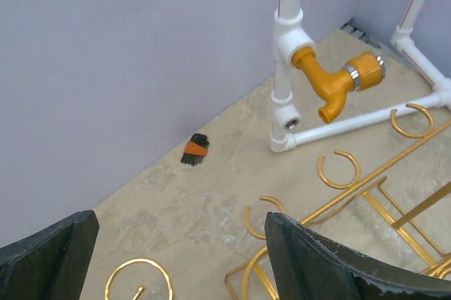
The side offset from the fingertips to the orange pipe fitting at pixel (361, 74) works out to 18.5 cm to the right.
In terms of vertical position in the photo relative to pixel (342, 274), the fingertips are further up.
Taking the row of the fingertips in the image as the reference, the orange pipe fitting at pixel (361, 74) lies above it.
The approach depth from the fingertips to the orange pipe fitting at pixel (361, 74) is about 20.5 cm.
